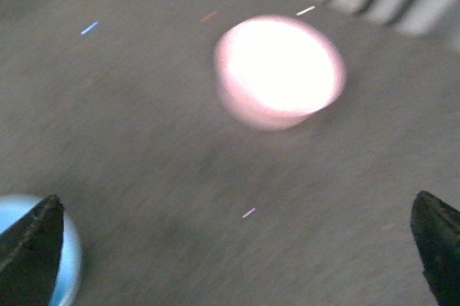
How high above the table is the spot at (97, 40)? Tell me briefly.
Measured up from the table, the spot at (97, 40) is at 0.0cm.
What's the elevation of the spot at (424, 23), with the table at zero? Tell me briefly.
Relative to the table, the height of the spot at (424, 23) is 2.2cm.
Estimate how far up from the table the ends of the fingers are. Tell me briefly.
To bring its tips level with the table, the hand must descend 25.4cm.
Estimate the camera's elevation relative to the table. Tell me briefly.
The lens's height over the table is 34.5cm.
